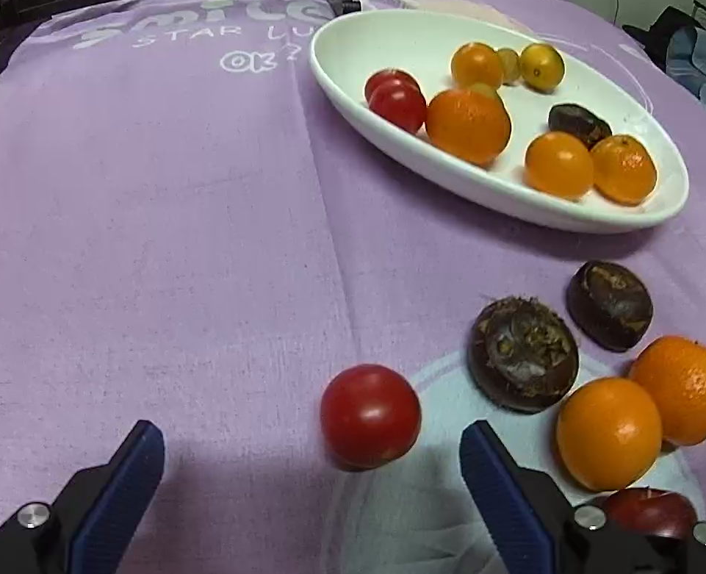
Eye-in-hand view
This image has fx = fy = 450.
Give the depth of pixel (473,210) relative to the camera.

about 21.0 cm

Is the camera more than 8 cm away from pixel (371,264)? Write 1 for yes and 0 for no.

1

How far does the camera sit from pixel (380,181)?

about 21.1 cm

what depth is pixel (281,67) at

about 27.2 cm

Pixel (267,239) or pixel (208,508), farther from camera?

pixel (267,239)

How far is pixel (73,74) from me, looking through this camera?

about 25.7 cm

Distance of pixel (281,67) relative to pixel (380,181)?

about 12.7 cm

